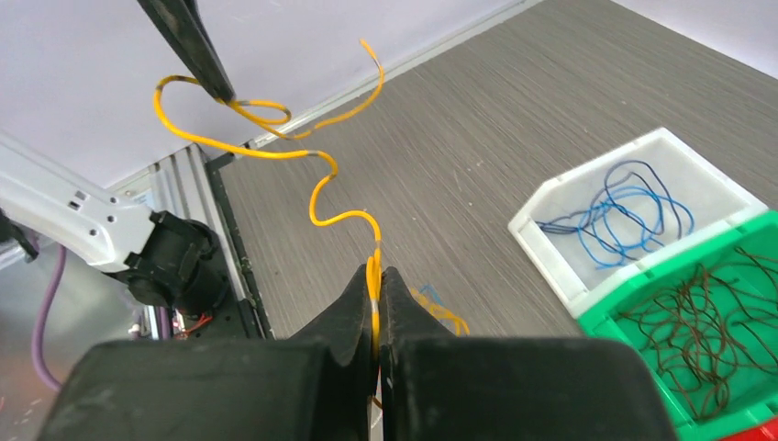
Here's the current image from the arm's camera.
1. How far should you strafe to line up with the white bin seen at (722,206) in cm? Positive means right.
+31.6
2. distance from camera to the white bin in cm?
36.3
